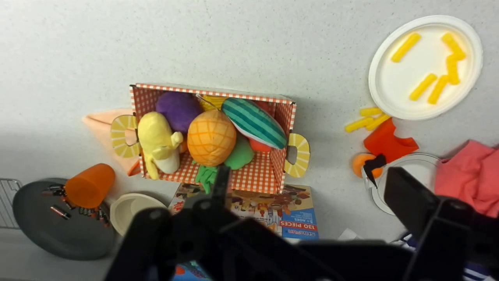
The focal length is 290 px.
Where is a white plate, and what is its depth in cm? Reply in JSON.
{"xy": [425, 60], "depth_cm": 48.7}
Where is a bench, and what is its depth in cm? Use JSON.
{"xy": [311, 50], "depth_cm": 50.3}
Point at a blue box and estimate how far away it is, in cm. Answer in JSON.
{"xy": [281, 206], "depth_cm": 55.7}
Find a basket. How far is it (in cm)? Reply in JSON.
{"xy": [257, 176], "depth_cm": 55.1}
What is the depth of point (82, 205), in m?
0.61
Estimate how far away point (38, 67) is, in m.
0.57
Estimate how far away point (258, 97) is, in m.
0.45
